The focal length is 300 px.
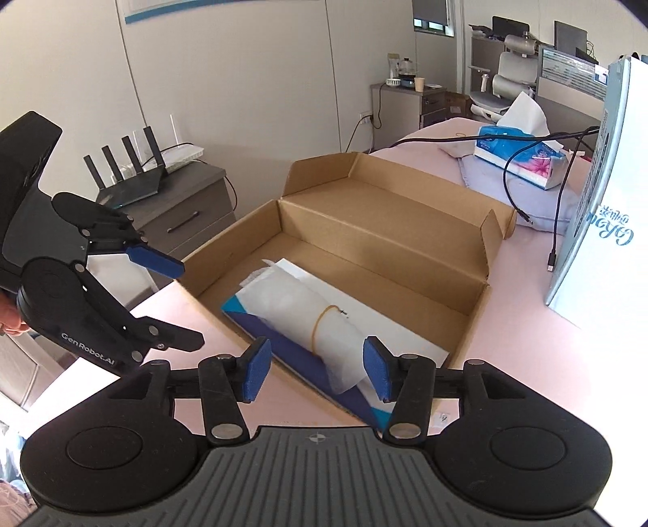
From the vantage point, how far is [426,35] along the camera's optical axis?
81.19 inches

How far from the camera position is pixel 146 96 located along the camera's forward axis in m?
0.922

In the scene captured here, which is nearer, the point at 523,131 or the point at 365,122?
the point at 523,131

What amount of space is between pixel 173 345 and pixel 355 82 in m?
2.085

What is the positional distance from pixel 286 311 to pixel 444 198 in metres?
0.271

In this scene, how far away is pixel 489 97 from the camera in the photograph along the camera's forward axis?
87.18 inches

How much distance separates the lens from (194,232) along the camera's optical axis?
92.9cm

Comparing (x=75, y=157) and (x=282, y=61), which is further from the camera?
(x=282, y=61)

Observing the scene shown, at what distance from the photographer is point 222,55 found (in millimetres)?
1065

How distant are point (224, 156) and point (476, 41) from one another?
322.6 cm

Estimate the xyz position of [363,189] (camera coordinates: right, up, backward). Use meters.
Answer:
(0.070, 0.118, -0.427)

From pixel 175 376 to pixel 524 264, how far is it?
38.7 centimetres

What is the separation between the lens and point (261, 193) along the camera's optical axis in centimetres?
161.6

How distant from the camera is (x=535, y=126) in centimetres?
35.8

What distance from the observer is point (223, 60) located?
1.081m

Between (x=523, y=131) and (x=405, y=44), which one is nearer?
(x=523, y=131)

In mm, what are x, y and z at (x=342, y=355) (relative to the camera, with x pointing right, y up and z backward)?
(22, -66, -230)
